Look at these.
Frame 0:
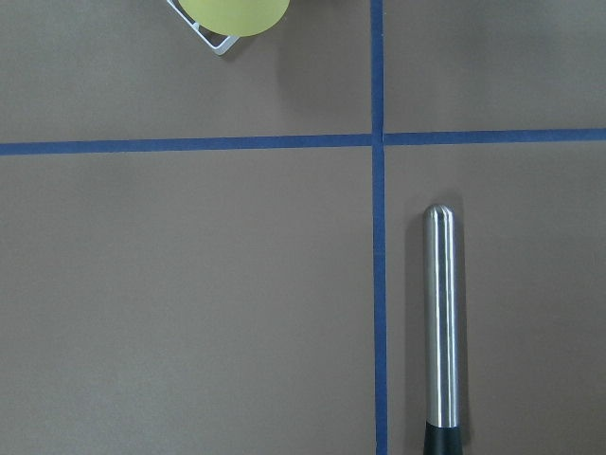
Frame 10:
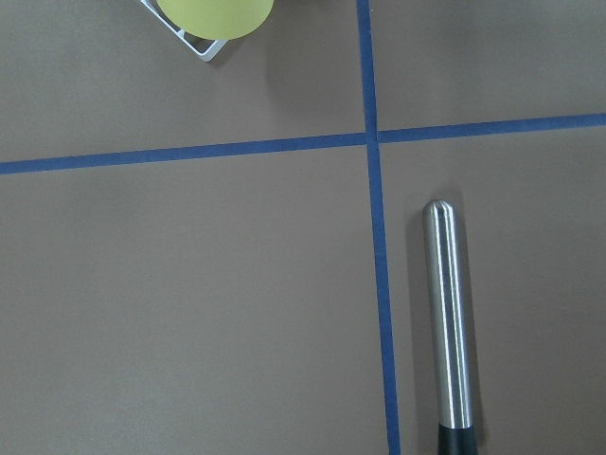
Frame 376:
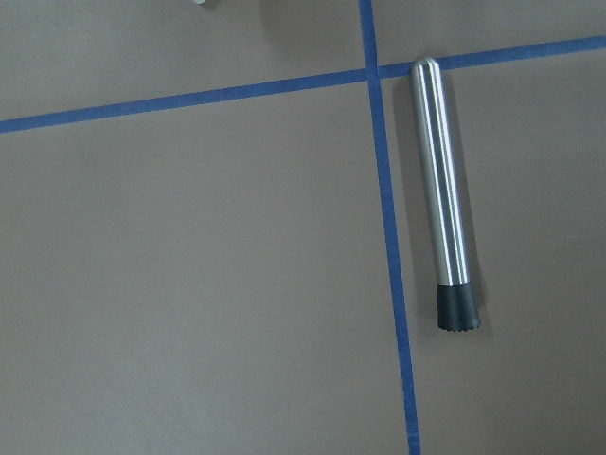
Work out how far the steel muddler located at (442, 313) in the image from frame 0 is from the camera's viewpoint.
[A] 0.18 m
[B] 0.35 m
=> B
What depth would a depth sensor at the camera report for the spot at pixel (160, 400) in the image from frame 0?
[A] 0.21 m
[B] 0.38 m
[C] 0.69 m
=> B
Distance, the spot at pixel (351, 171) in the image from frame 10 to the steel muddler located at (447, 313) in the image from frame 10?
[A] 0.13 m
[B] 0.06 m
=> A
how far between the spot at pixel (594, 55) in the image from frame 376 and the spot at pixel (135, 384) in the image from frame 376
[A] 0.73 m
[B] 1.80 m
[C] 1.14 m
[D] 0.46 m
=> D
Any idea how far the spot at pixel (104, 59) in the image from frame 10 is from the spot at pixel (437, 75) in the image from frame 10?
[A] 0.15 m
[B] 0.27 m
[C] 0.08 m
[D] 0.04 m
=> B
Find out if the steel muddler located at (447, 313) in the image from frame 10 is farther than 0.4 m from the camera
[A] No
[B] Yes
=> A
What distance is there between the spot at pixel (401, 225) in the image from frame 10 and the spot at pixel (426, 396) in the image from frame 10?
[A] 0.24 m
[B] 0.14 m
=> B
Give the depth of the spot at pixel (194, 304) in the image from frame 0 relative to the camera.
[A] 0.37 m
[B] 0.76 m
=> A
